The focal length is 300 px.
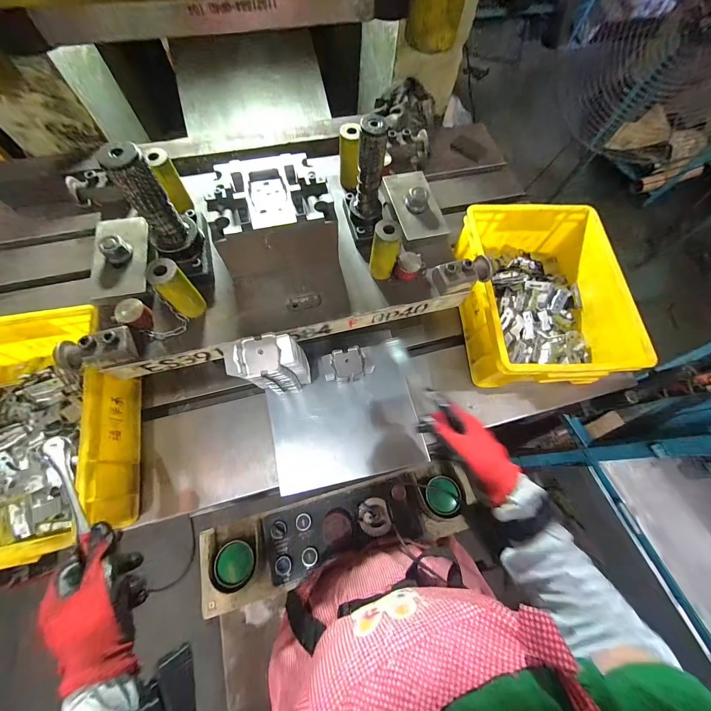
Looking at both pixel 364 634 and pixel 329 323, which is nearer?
pixel 364 634

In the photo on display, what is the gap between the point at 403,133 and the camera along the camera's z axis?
58.7 cm

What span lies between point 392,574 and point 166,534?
133.3 cm

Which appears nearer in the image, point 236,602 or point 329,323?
point 329,323

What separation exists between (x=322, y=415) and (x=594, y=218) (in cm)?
66.1

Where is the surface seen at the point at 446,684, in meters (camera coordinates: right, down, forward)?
(0.060, 0.215, 0.196)

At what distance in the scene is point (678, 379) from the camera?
0.654 metres

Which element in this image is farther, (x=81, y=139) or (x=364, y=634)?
(x=81, y=139)

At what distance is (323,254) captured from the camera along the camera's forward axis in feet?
1.669

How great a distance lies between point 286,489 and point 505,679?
38.0 cm

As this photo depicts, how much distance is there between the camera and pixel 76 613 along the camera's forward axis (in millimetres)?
286

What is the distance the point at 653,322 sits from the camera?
6.889 feet

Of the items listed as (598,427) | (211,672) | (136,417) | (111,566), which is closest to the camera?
(111,566)

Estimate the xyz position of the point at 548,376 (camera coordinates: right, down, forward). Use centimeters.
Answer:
(31.1, 3.5, 48.6)

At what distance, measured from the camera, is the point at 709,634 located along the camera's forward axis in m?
0.697

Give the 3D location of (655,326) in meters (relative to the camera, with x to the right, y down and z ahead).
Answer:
(2.065, -0.199, 2.075)

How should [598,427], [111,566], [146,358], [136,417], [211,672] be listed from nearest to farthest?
[111,566], [146,358], [136,417], [211,672], [598,427]

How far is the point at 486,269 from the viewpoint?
1.646 feet

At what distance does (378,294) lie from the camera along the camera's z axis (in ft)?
1.664

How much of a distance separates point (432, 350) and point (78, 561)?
603 mm

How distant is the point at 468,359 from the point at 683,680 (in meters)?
0.446

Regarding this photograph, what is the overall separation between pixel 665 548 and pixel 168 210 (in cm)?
134.2

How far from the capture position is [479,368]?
57.8 centimetres
